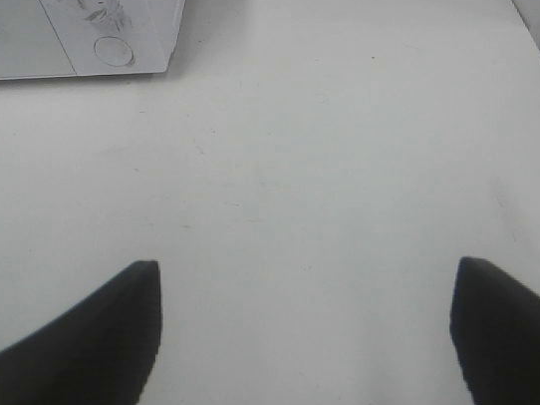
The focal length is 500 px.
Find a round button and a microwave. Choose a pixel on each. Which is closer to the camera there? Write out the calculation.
Round button: at (113, 50), depth ≈ 48.9 cm
Microwave: at (78, 10), depth ≈ 43.6 cm
Depths: 43.6 < 48.9
Closer to the camera: microwave
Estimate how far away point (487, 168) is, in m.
0.443
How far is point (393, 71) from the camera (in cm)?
53.2
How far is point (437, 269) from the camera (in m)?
0.379
